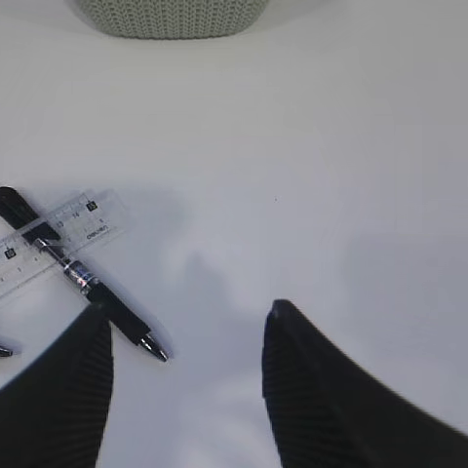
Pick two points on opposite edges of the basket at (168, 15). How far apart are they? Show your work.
True span ≈ 11.9 cm
Opposite edges: (82, 19), (256, 19)
Span in the image = 256 − 82 = 174 px
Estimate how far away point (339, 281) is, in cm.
26.2
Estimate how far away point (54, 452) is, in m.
0.07
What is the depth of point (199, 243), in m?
0.27
